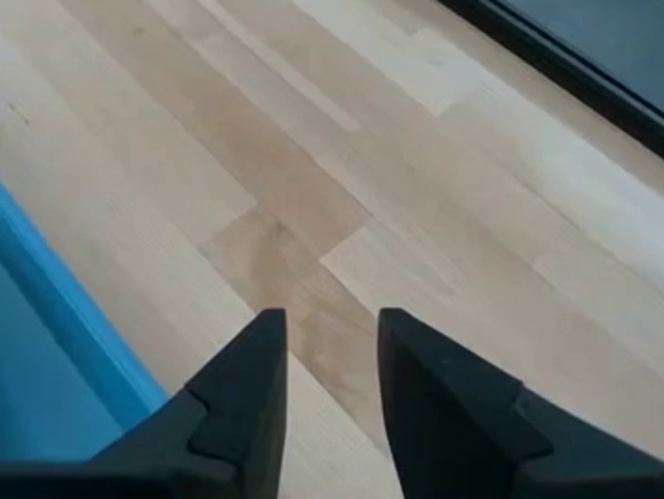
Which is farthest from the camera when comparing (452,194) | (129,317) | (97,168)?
(452,194)

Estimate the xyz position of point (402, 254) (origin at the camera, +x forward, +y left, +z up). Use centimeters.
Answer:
(36.4, -4.1, -0.2)

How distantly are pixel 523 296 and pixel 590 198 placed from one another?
0.335ft

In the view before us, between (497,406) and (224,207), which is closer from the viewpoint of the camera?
(497,406)

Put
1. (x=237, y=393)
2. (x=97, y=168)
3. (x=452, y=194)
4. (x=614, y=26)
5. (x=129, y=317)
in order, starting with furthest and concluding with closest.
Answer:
(x=614, y=26), (x=452, y=194), (x=97, y=168), (x=129, y=317), (x=237, y=393)

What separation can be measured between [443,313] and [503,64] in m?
0.230

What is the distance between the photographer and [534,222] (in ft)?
1.304

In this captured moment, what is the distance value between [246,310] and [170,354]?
47 mm

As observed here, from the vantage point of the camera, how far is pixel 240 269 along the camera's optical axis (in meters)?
0.335

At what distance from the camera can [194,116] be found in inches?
15.08

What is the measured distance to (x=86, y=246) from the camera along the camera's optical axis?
32.0cm

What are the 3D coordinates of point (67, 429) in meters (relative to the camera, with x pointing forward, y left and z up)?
(0.268, 0.121, -0.082)

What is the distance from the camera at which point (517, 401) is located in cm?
7.4

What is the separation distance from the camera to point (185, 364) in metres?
0.300

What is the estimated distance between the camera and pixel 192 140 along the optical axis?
1.221 ft

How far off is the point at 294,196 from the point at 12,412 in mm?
192

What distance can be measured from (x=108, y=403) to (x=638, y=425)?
0.904 feet

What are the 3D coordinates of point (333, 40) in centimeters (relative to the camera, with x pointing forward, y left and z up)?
(44.8, -0.1, 15.6)

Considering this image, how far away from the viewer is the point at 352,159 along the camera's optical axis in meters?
0.393

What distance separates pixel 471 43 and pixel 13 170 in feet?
1.142

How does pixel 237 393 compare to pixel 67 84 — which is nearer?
pixel 237 393

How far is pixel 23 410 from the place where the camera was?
10.56 inches

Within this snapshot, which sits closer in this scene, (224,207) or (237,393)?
(237,393)
